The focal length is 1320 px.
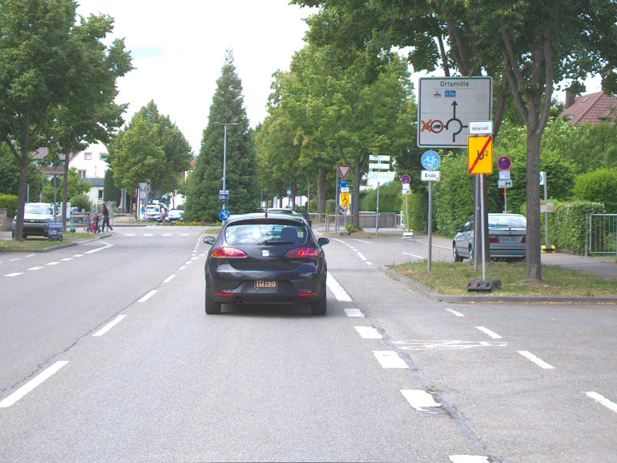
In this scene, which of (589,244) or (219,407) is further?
(589,244)

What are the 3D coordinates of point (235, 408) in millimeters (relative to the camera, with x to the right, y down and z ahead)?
(-552, 1340, 10050)

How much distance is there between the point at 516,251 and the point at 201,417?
23.7 metres

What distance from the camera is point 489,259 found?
28598 millimetres

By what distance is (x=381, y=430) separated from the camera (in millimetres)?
9106

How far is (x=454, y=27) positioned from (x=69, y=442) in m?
23.8

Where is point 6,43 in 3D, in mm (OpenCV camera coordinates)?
(-10753, -6677, 46900)

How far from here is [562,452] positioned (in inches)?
330

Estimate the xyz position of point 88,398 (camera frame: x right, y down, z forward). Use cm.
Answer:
(-175, 132, 1048)

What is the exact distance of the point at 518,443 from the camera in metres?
8.78

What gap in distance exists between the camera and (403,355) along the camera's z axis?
13.8m

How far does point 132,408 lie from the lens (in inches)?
394

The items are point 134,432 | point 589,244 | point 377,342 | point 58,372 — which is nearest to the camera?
point 134,432

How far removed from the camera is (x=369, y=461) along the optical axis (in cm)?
803

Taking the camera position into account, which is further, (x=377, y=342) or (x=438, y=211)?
(x=438, y=211)

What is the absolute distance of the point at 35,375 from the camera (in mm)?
11844

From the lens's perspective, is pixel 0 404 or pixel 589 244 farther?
pixel 589 244

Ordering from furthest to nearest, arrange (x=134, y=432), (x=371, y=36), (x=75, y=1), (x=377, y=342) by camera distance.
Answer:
1. (x=75, y=1)
2. (x=371, y=36)
3. (x=377, y=342)
4. (x=134, y=432)

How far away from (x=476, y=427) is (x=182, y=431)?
207 centimetres

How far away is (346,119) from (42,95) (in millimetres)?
20600

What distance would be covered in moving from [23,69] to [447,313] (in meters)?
31.4

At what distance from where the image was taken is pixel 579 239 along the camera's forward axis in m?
39.4

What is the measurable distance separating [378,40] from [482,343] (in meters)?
18.2
